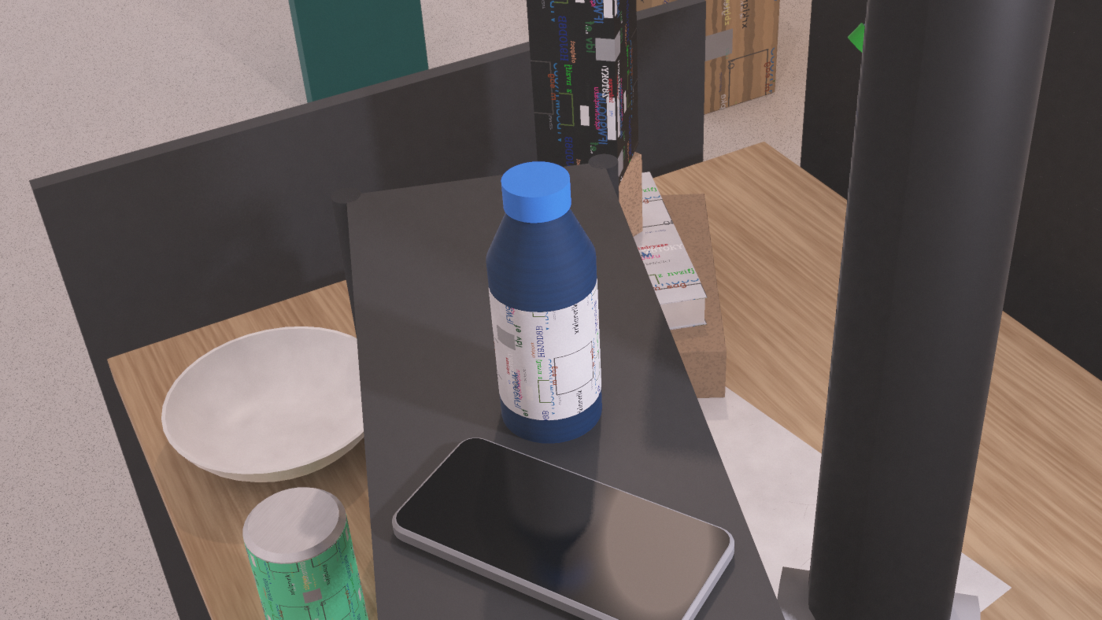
- The spot at [809, 167] is how far from the camera (cm)? Leave out the unit.
= 146.9
- Which is closer: the phone located at [563, 536], the spot at [300, 352]?
= phone located at [563, 536]
- The spot at [87, 226] further away than the spot at [580, 389]? (Y/N)
= Y
- How much larger is the depth of the spot at [176, 420] than that of the bottle located at [544, 308] (cm)? Leave out the unit.
= 47.1
- Which sits in front relative to the camera, the spot at [310, 337] or the spot at [257, 540]?
= spot at [257, 540]
- What's the range from the camera to the bowl located at [268, 404] (cm)? Leave out the unit.
= 110.3
